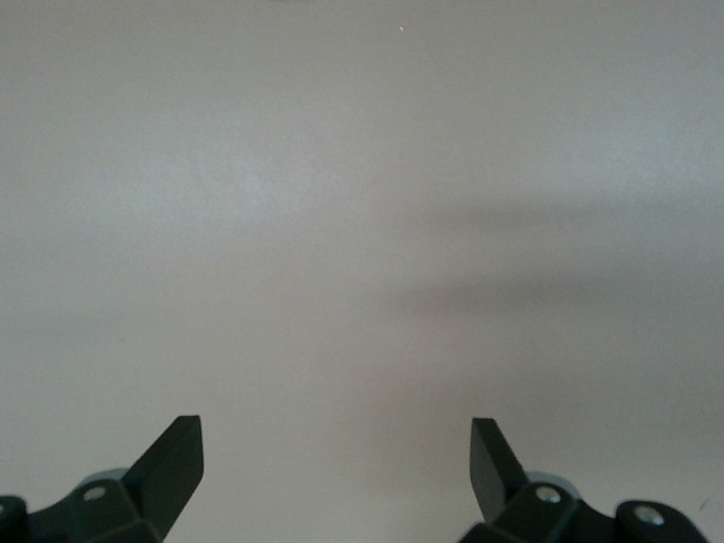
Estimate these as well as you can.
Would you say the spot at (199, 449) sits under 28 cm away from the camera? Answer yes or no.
Yes
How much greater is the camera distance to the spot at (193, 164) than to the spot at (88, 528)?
45.4 cm
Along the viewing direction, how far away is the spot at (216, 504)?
60.3 cm
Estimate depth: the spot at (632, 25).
49.7 cm
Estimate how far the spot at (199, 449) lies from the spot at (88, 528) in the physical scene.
5.8 cm
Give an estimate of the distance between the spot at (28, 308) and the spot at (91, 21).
35.5 cm
